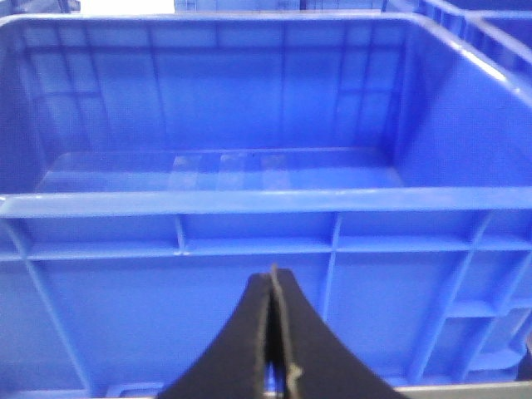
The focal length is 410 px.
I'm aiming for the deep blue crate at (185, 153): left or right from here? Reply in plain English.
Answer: Horizontally, the deep blue crate at (185, 153) is offset from the gripper to the left.
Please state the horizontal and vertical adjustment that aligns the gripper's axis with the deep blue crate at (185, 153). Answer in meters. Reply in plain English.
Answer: The alignment correction needed for the deep blue crate at (185, 153) in the gripper frame is 0.093 meters left and 0.056 meters down.
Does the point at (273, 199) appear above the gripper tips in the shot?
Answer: Yes.
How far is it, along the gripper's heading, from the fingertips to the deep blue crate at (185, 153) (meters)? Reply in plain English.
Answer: For the fingertips to be even with the deep blue crate at (185, 153), the arm must advance 0.365 meters.
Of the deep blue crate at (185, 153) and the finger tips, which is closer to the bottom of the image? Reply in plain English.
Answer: The finger tips are closer to the bottom edge than the deep blue crate at (185, 153).
